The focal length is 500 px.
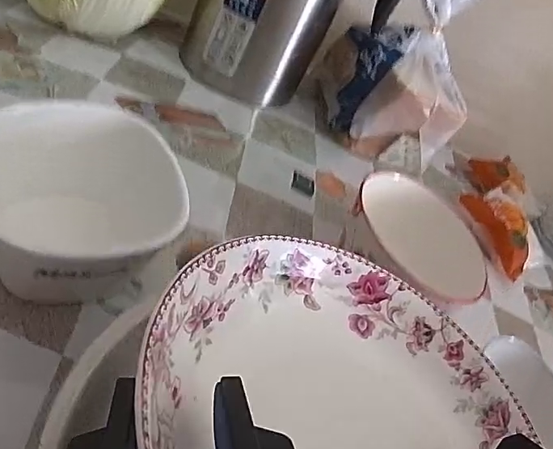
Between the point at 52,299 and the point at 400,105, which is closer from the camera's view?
the point at 52,299

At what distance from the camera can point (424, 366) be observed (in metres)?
0.206

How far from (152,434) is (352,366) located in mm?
110

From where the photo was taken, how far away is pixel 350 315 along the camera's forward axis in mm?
204

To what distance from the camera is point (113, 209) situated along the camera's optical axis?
0.981 ft

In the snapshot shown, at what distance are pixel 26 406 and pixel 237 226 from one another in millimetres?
192

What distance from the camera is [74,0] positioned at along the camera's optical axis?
38.2 centimetres

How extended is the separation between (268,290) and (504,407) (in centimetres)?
11.9

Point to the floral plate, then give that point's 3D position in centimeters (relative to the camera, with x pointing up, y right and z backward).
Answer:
(346,405), at (-6.6, 2.8, -17.5)

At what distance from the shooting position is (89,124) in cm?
26.6

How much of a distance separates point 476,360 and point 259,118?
0.320m

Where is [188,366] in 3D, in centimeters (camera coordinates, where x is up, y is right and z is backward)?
(-4.1, -2.5, -13.8)

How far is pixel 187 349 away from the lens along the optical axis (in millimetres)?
139

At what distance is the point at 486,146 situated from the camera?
64.8 cm

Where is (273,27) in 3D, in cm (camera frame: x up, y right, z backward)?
(17.7, 0.3, -42.3)

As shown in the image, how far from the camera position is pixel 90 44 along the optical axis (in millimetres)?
430

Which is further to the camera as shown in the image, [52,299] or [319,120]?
[319,120]

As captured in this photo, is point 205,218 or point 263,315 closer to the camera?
point 263,315
